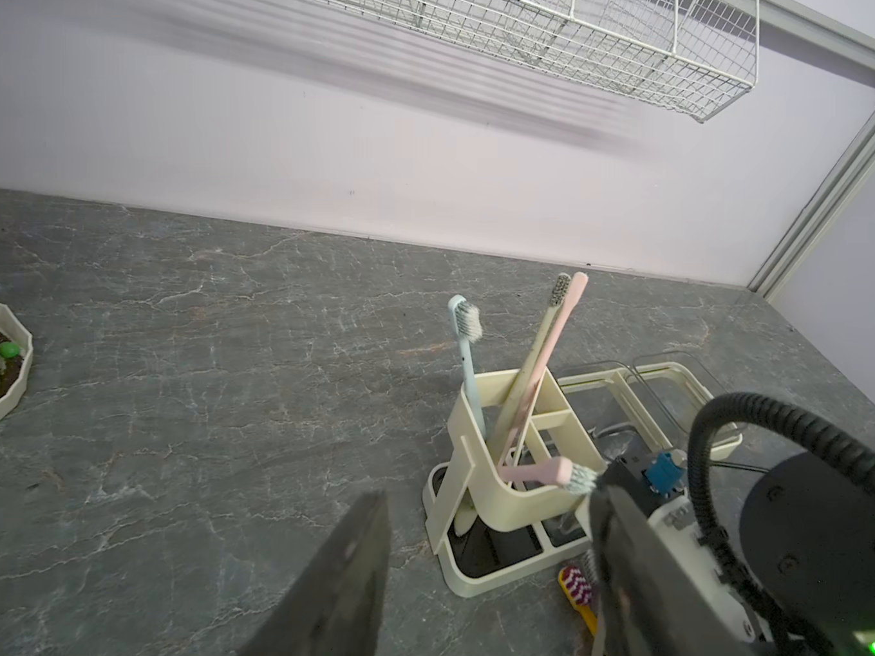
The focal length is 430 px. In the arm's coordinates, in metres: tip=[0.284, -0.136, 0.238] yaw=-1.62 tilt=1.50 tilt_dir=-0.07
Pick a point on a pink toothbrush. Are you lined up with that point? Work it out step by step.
Pink toothbrush: pixel (513, 443)
Spot straight below the gripper: below the picture
Gap right in the picture ≈ 0.054 m
Gap up in the picture ≈ 0.118 m
Picture right, in the arm's axes = (cos(yaw), sin(yaw)) = (cos(-1.62), sin(-1.62)) = (-0.049, -0.999)
Picture up, in the arm's axes = (-sin(yaw), cos(yaw)) = (0.999, -0.049)
Move = gap right × picture right + gap up × picture up = 0.054 × (-0.049, -0.999) + 0.118 × (0.999, -0.049) = (0.115, -0.060) m
New position = tip + move = (0.284, -0.136) + (0.115, -0.060) = (0.399, -0.196) m
Length of the move = √(0.115² + (-0.060)²) = 0.130 m
Lined up (within 0.02 m)? 0.130 ≥ 0.02, so no
